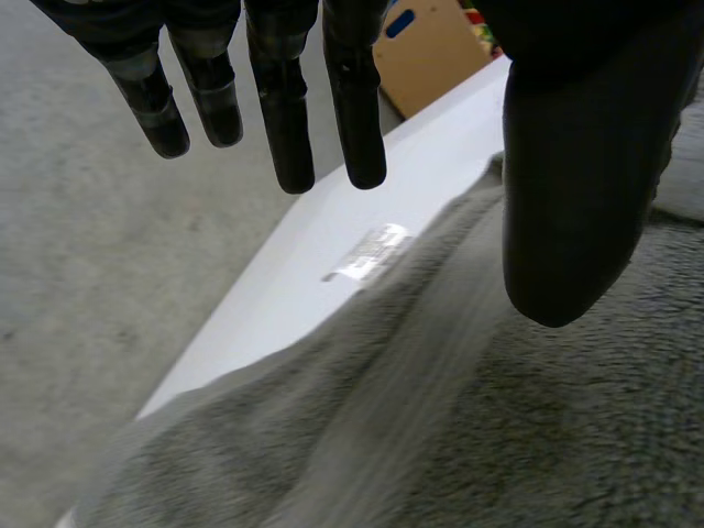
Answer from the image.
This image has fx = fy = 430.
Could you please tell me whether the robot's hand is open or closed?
The hand is open, with its fingers extended and the thumb apart from them.
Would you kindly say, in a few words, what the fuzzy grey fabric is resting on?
On a white surface
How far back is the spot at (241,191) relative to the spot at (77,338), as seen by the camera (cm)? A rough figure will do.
By about 26 centimeters.
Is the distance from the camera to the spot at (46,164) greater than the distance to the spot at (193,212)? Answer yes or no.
No.
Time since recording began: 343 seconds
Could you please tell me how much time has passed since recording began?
It has been 343 seconds since recording began.
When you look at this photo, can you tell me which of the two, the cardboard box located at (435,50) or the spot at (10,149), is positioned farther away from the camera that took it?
The cardboard box located at (435,50) is farther.
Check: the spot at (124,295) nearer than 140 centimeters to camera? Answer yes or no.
Yes.
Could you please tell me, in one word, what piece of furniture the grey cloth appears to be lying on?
Table
